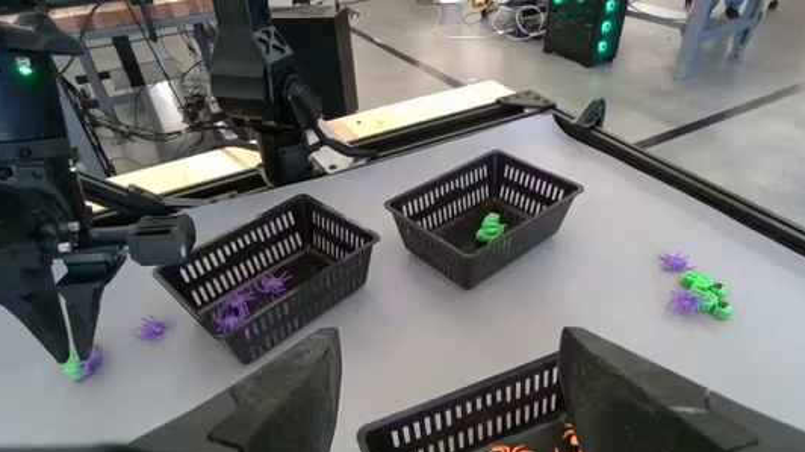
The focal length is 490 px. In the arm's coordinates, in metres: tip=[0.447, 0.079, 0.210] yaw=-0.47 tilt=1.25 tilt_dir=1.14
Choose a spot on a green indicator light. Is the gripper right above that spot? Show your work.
Green indicator light: at (26, 68)
Where the gripper would land: below the image
Error right in the image ~ -0.205 m
Error up in the image ~ 0.183 m
Image right, in the arm's axes = (cos(yaw), sin(yaw)) = (cos(-0.47), sin(-0.47)) = (0.892, -0.453)
Image up, in the arm's axes = (-sin(yaw), cos(yaw)) = (0.453, 0.892)
Move = error right * image right + error up * image up = -0.205 * (0.892, -0.453) + 0.183 * (0.453, 0.892) = (-0.100, 0.256) m
Goal = tip + move = (0.447, 0.079) + (-0.100, 0.256) = (0.347, 0.335) m
Distance to move = sqrt((-0.100)**2 + 0.256**2) = 0.275 m
Lined up (within 0.02 m)? 0.275 >= 0.02, so no
